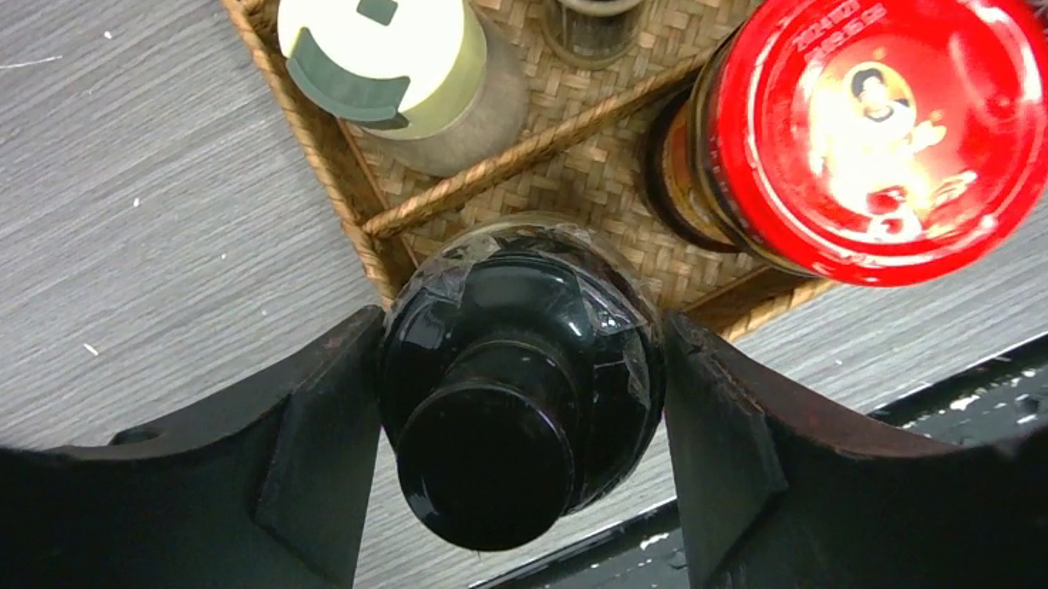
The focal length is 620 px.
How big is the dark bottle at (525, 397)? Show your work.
Real size ≈ 5.8 cm
Edges: (435, 256), (591, 501)
Size in pixels = √((591 - 435)² + (501 - 256)²) = 290 px
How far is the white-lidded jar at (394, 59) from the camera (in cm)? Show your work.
Real size ≈ 4.3 cm
Edges: (329, 110), (467, 3)
Size in pixels = √((467 - 329)² + (110 - 3)²) = 175 px
Depth = focal length × real size / size in pixels = 620 × 4.3 / 175 = 15.2 cm
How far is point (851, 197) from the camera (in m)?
0.12
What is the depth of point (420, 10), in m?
0.15
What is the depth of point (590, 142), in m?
0.25
